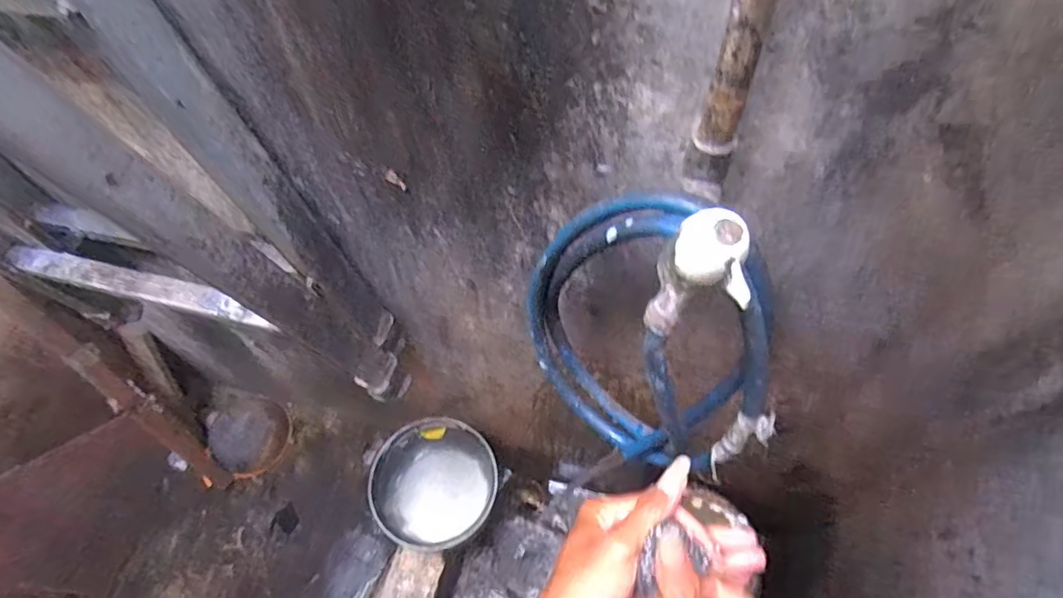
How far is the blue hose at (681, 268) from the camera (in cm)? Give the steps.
Edge pixels: (652, 193), (652, 465)
Real size ≈ 22.6 cm
Size in pixels = 465 - 193 = 272 px
Focal length ≈ 570 px
Distance = focal length · real size / size in pixels = 570 · 22.6 / 272 = 47.4 cm
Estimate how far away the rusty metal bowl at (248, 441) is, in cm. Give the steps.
Edge pixels: (206, 432), (293, 432)
Real size ≈ 20.8 cm
Size in pixels = 293 - 206 = 87 px
Distance = focal length · real size / size in pixels = 570 · 20.8 / 87 = 136.3 cm
